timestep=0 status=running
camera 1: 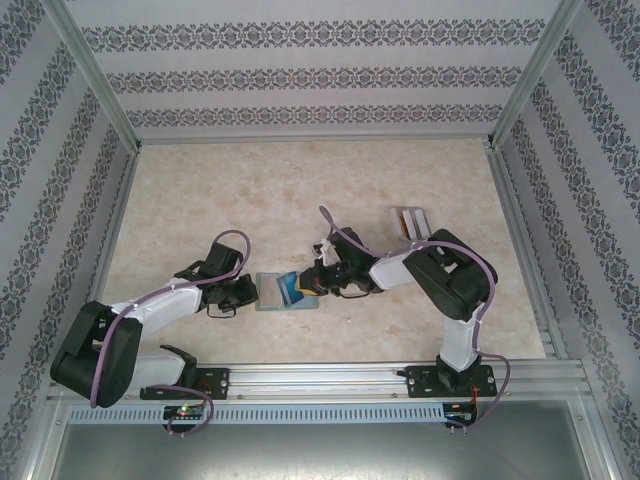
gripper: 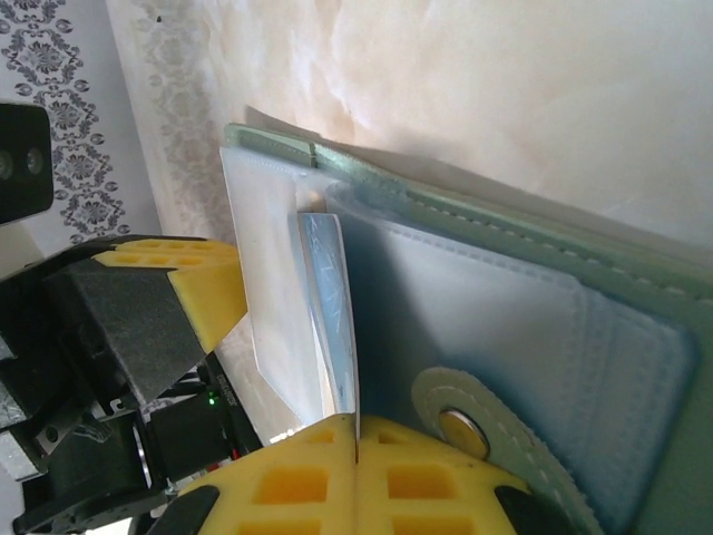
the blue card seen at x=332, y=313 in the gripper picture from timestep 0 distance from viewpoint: 10.2 cm
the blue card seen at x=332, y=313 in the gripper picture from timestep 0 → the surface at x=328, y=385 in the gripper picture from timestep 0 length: 3.7 cm
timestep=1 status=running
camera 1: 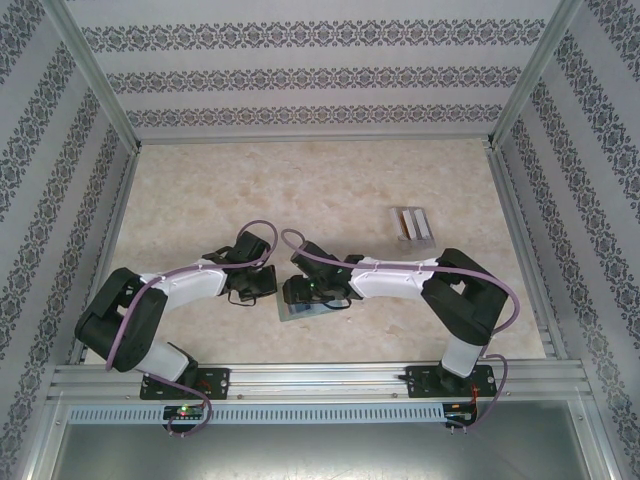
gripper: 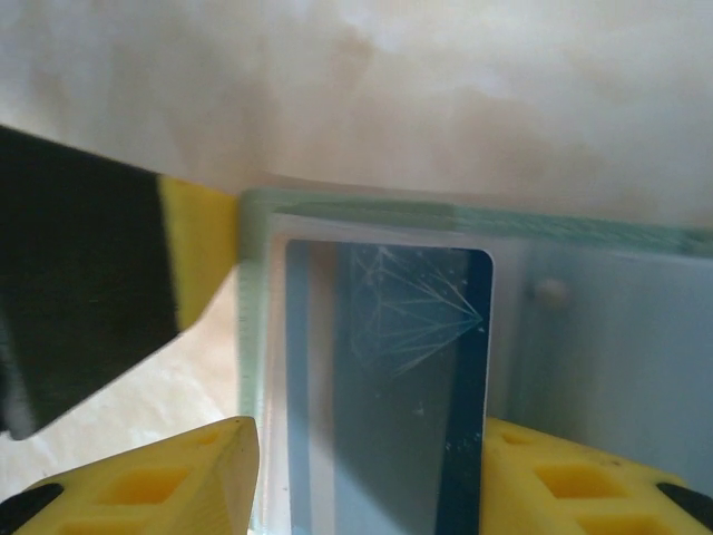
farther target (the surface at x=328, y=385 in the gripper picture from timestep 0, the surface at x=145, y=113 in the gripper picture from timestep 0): the surface at x=145, y=113 in the gripper picture from timestep 0
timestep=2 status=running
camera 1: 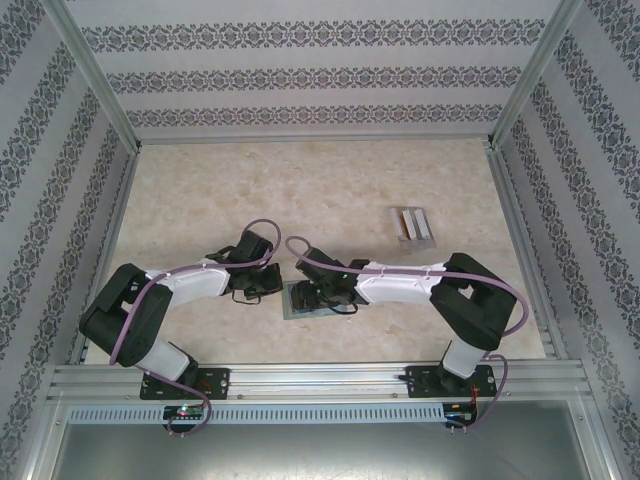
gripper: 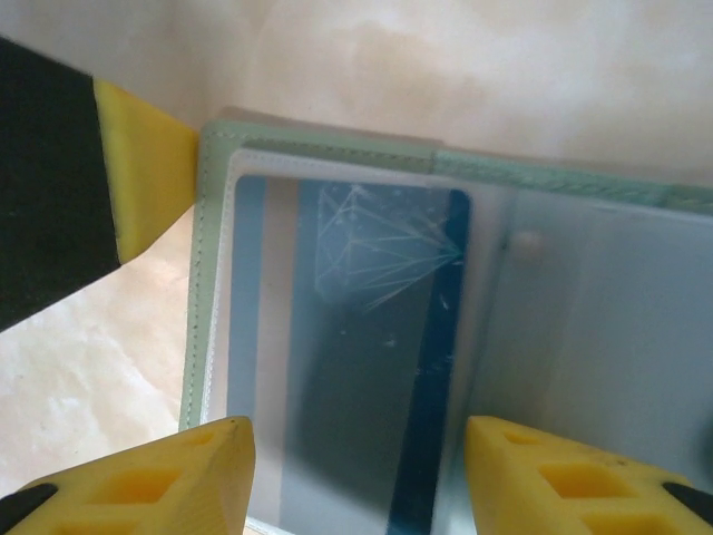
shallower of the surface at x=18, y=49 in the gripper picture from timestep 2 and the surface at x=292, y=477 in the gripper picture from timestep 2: the surface at x=18, y=49 in the gripper picture from timestep 2
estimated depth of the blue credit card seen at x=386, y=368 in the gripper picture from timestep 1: 10.3 cm
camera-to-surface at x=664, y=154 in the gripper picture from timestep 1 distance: 8.1 cm
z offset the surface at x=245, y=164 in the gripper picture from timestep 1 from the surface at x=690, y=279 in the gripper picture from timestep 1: 4.3 cm
